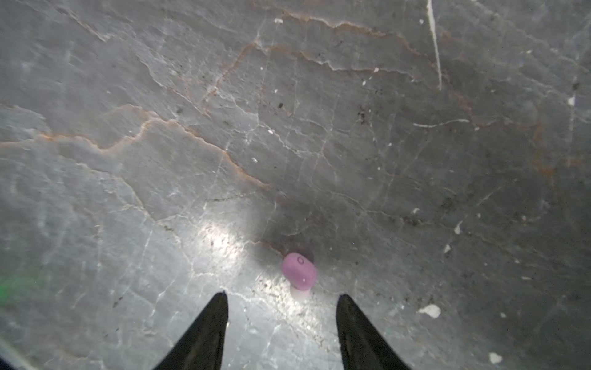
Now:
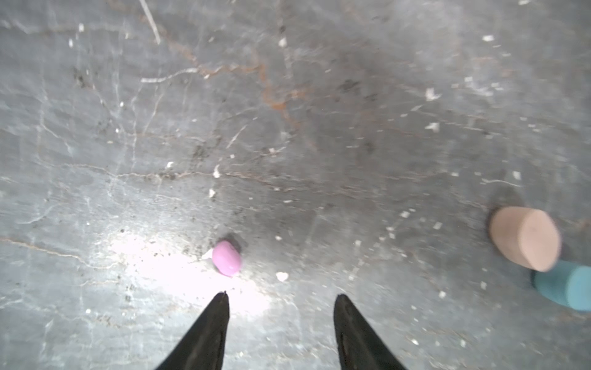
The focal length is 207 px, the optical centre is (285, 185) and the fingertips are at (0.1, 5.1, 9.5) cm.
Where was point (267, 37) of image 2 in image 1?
[556, 93]
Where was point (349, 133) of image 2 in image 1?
out of view
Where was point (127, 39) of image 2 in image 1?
[412, 83]
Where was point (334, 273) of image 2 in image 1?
out of view
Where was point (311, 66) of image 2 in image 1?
out of view
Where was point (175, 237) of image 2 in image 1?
[400, 283]
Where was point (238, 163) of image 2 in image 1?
[483, 223]
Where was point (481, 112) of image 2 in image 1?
out of view
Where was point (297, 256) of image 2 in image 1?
[519, 342]
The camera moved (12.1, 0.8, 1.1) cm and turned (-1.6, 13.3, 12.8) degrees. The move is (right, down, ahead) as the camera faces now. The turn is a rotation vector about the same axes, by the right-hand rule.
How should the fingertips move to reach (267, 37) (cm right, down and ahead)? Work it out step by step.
In image 1: (556, 93)
Lens distortion: small
With the camera's turn undone = (556, 93) rotated by (1.6, -13.3, -12.8) degrees = (437, 64)
Disparity in x = 437 - 267 = 170 px
Pixels from centre = 437 - 285 = 152 px
Depth = (focal length × move right - pixels from centre × move ahead) / disparity = (207 × 12.1 - 152 × 1.1) / 170 = (2504.7 - 167.2) / 170 = 2337.5 / 170 = 13.8 cm
Right of the camera ≈ -1.1 cm
Down from the camera ≈ -9.2 cm
From the fingertips = (right, down, depth) - fingertips = (-1.1, -9.2, 13.8) - (0.1, 5.1, 9.5) = (-1.2, -14.3, 4.3) cm
Would the fingertips close on that exact spot? no
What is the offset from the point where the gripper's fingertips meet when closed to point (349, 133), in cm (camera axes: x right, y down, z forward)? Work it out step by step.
In image 1: out of view, so can't triangulate
Depth by eye ≈ 15.7 cm
Right of the camera ≈ 4.9 cm
Down from the camera ≈ -3.7 cm
From the fingertips = (right, down, depth) - fingertips = (4.9, -3.7, 15.7) - (0.1, 5.1, 9.5) = (4.8, -8.8, 6.2) cm
Would the fingertips close on that exact spot? no
